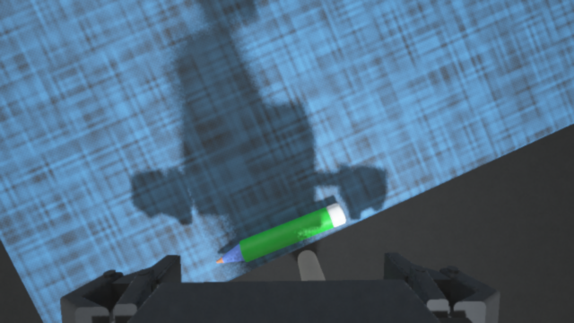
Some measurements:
1. How far must the fingertips go to be at the marker?
31 millimeters in a straight line.
2. Before grasping pixel column 42, row 281, what lateral and vertical alignment move is needed?
Translate 168 millimeters left and 29 millimeters down.
3. Project the fingertip-to-pixel column 340, row 191 vector onto the approach axis: how long is it?
Around 47 millimeters forward.
